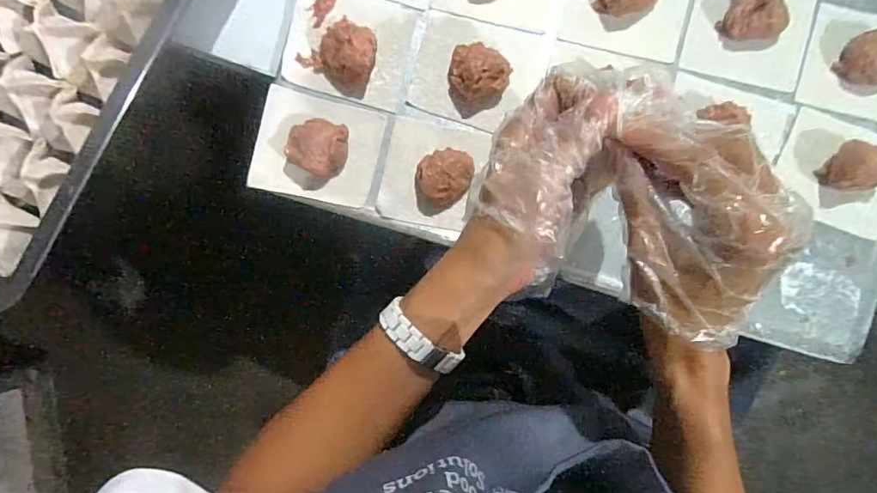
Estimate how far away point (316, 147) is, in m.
0.330
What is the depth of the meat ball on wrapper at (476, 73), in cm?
33.9
